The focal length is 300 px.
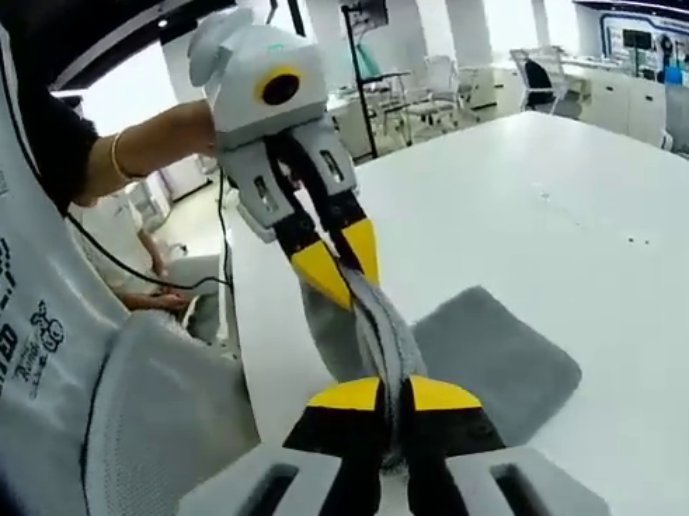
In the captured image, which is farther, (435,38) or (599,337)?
(435,38)

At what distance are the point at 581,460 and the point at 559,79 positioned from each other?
2.911 m

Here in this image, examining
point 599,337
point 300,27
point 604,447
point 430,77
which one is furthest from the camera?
point 430,77

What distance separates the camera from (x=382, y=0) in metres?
1.302

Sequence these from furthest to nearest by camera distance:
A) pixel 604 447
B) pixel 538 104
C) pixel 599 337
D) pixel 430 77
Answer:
1. pixel 430 77
2. pixel 538 104
3. pixel 599 337
4. pixel 604 447

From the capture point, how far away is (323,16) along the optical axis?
361.4 centimetres

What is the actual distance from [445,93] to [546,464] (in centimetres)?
352.1

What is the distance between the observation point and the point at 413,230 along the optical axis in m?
0.506

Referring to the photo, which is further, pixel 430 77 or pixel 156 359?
pixel 430 77

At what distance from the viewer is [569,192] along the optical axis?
1.481 ft

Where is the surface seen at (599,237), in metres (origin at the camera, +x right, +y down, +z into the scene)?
(0.396, -0.028, 0.340)

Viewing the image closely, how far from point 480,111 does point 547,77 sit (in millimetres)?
1904

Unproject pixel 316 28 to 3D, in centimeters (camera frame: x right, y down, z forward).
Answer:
(-59.1, -360.8, 369.7)

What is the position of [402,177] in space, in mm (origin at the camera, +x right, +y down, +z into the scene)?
(137, -196, 695)

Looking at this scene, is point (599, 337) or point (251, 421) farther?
point (251, 421)

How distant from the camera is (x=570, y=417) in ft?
0.625

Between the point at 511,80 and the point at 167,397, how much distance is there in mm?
3963

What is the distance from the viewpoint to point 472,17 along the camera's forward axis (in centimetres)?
308.6

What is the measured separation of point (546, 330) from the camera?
0.275 m

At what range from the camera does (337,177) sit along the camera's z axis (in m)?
0.195

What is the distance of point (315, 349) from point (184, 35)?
16.211 feet

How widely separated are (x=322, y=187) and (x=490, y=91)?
4446 mm

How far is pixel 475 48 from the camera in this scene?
3.359 meters
